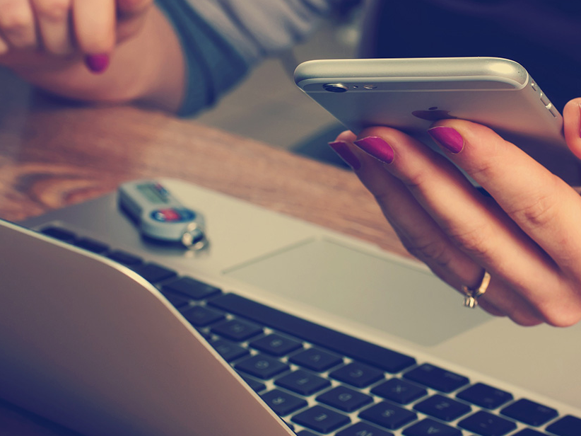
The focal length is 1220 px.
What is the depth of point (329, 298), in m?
0.46
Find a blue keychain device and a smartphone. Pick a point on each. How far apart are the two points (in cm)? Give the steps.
Blue keychain device: pixel (162, 214), depth ~ 49.1 cm
Smartphone: pixel (442, 100), depth ~ 35.0 cm
Offset across the image ~ 11.4 cm
Depth offset = 49.1 - 35.0 = 14.1 cm
Straight-line distance = sqrt(offset across the image**2 + depth offset**2) = sqrt(11.4**2 + 14.1**2) = 18.1 cm
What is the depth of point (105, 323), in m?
0.32
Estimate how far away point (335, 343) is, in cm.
41.7
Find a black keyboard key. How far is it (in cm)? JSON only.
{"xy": [315, 334], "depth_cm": 42.2}
